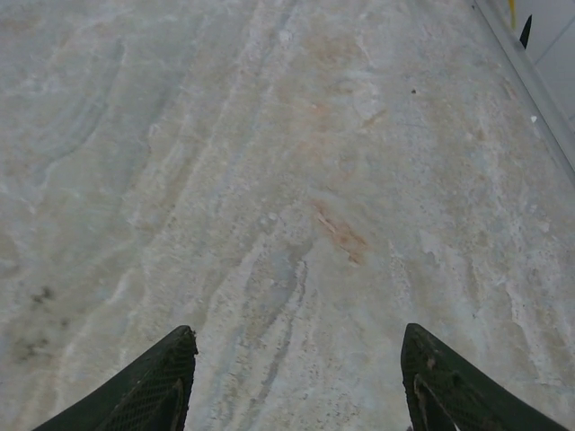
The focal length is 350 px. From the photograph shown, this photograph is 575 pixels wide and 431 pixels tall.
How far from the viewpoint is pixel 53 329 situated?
219mm

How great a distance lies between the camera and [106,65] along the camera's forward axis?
0.317m

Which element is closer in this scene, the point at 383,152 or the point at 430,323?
the point at 430,323

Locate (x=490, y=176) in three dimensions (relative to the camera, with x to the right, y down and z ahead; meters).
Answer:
(0.152, -0.030, 0.267)

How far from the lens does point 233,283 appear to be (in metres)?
0.231

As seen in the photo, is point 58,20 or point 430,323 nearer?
point 430,323

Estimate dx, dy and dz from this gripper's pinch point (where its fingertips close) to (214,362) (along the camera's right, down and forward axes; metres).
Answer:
(-0.048, 0.053, 0.116)

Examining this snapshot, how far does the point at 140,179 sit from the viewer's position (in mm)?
265

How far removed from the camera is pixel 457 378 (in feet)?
0.211

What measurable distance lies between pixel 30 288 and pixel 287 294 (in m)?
0.170

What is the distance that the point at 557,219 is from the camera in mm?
252

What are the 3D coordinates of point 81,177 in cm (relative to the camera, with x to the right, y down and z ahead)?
(-16.0, -3.0, 26.6)

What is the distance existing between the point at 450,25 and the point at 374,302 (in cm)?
28.7

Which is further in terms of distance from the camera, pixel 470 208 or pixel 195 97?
pixel 195 97

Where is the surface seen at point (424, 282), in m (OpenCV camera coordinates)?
(0.088, 0.044, 0.232)

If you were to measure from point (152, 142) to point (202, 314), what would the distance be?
0.476 feet

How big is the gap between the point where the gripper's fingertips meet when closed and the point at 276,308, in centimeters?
13.2

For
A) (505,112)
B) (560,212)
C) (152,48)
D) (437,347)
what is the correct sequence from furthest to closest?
1. (152,48)
2. (505,112)
3. (560,212)
4. (437,347)

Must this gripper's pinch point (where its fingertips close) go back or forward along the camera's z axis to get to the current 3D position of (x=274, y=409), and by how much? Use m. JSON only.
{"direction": "forward", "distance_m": 0.105}

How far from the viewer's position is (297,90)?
0.996 ft

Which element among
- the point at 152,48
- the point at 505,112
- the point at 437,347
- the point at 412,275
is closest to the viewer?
the point at 437,347

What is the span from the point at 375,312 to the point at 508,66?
0.263m

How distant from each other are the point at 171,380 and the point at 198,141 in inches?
8.98

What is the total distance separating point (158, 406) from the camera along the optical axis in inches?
2.92

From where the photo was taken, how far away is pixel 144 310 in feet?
0.735

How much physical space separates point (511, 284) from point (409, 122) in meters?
0.144

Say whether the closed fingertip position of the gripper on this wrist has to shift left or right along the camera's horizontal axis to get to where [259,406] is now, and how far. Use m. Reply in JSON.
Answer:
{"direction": "left", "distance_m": 0.020}
